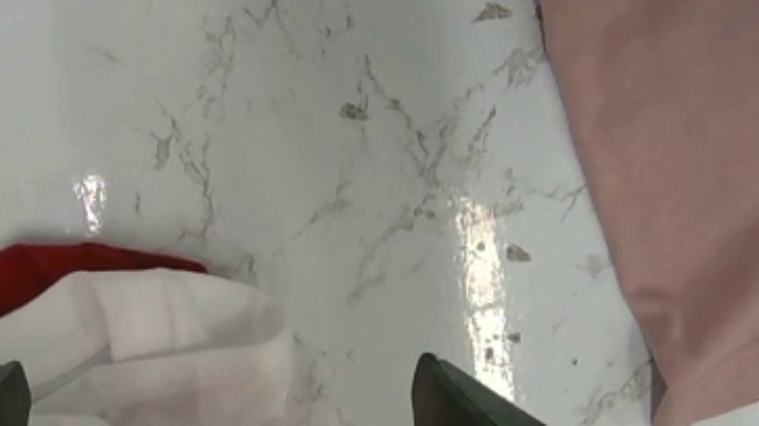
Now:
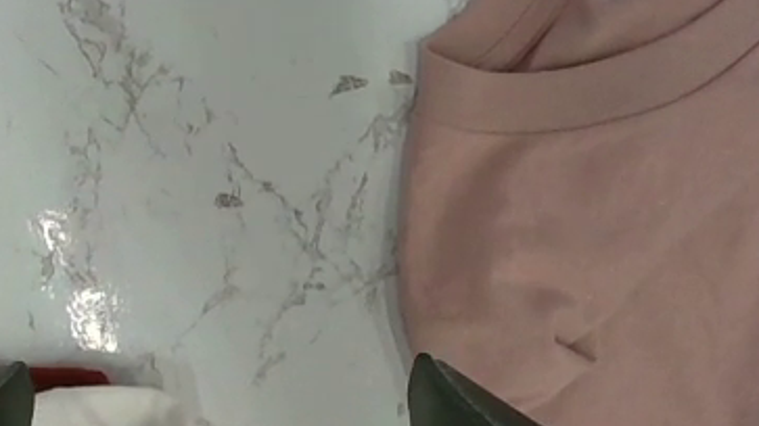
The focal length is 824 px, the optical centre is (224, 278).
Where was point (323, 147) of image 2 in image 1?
[457, 72]
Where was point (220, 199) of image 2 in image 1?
[346, 109]
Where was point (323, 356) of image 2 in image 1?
[421, 286]
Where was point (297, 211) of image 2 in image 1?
[421, 134]
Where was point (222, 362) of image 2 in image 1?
[320, 276]
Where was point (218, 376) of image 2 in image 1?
[313, 290]
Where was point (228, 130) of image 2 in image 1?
[366, 40]
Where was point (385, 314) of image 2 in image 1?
[490, 253]
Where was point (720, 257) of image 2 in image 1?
out of view
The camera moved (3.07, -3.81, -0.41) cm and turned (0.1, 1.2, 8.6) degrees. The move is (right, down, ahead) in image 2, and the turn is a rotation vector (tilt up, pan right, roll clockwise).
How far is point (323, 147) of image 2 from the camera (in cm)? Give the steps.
Match in image 1: (457, 72)
Lens distortion: small
Corrected for the turn = (457, 72) rotated by (-0.1, -1.2, -8.6) degrees = (405, 44)
Parallax in y = 44 - 147 = -103 px
Pixels from centre = 44 - 278 = -234 px
Depth = (focal length * move down - pixels from centre * move ahead) / parallax = (824 * (-3.81) - (-234) * (-0.41)) / (-103) = (-3139.44 - 95.94) / (-103) = -3235.38 / (-103) = 31.4 cm
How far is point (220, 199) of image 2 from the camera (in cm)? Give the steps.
Match in image 1: (346, 109)
Lens distortion: small
Corrected for the turn = (346, 109) rotated by (-0.1, -1.2, -8.6) degrees = (302, 96)
Parallax in y = 96 - 199 = -103 px
Pixels from centre = 96 - 278 = -182 px
Depth = (focal length * move down - pixels from centre * move ahead) / parallax = (824 * (-3.81) - (-182) * (-0.41)) / (-103) = (-3139.44 - 74.62) / (-103) = -3214.06 / (-103) = 31.2 cm
